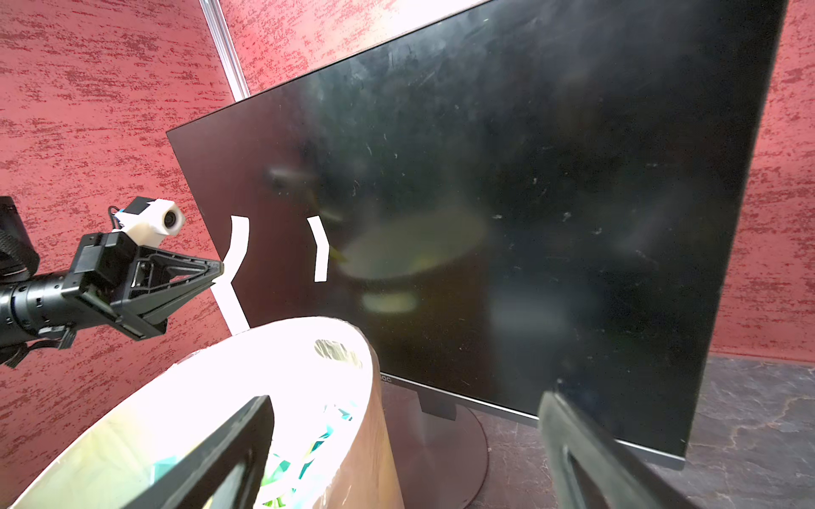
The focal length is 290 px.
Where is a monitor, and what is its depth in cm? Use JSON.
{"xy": [513, 160], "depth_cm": 21.6}
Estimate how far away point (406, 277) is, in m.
0.312
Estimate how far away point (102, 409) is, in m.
0.599
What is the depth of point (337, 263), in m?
0.357
